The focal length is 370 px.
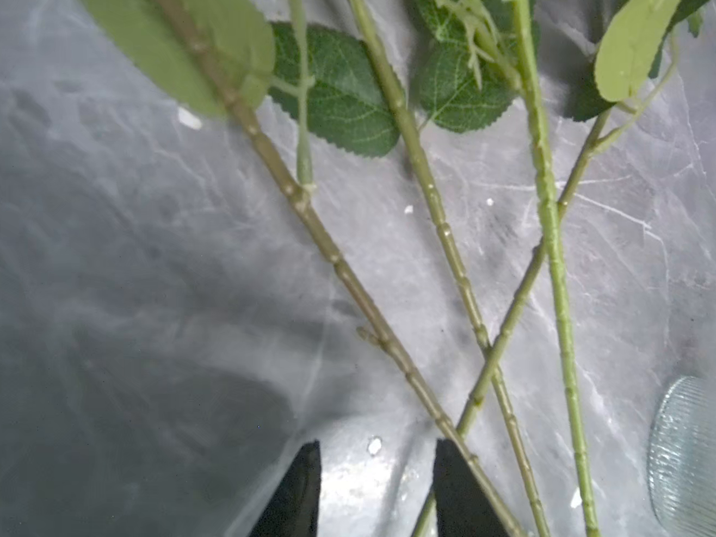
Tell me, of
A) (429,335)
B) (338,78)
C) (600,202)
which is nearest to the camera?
(338,78)

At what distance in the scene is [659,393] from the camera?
0.674ft

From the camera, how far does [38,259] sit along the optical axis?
0.271ft

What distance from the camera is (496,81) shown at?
0.114 meters

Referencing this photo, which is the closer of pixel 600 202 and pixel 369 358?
pixel 369 358

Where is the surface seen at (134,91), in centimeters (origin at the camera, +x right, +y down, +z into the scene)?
(-5.3, -4.0, 8.9)

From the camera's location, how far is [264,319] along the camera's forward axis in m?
0.104

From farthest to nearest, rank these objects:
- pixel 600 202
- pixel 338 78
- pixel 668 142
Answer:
pixel 668 142, pixel 600 202, pixel 338 78

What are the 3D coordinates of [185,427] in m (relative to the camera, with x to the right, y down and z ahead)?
(-0.043, 0.037, 0.096)

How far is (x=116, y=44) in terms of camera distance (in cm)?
8.8

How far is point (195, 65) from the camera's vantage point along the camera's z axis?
89 millimetres

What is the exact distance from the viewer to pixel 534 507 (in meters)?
0.151

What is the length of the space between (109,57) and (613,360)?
232 mm

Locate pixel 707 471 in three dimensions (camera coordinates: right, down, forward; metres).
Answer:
(0.188, 0.102, 0.186)

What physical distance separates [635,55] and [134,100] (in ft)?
0.520

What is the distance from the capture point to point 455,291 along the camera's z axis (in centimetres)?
13.4

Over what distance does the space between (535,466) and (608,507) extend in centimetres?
6.7

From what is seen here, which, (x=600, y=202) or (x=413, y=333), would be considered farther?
(x=600, y=202)

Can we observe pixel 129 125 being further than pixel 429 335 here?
No

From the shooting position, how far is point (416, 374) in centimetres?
12.2

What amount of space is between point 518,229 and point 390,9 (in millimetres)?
93

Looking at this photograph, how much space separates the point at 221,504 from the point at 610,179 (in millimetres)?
213
